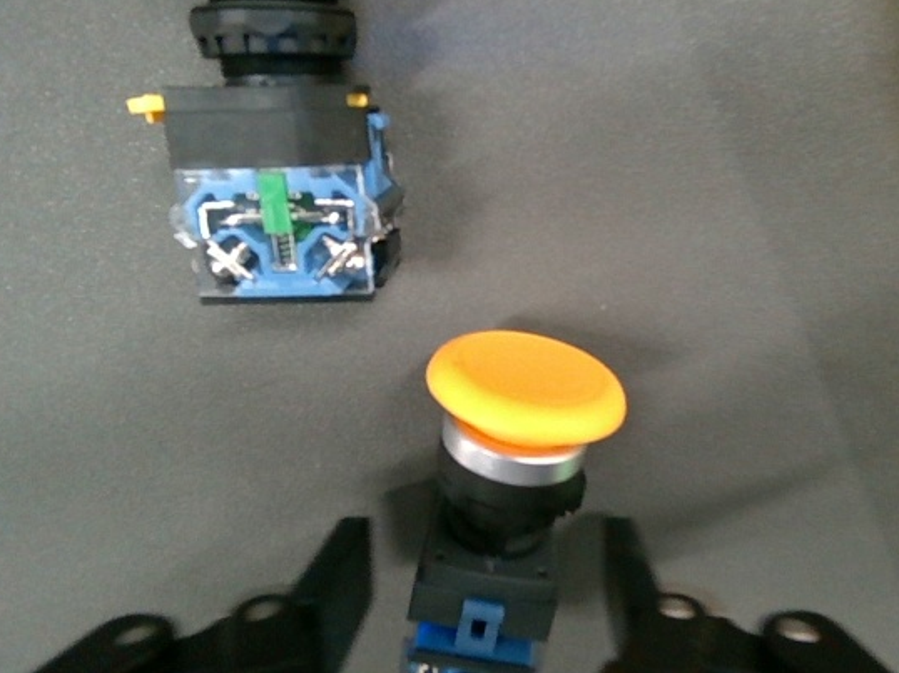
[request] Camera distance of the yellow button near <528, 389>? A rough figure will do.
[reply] 12 cm
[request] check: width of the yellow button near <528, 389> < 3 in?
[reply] yep
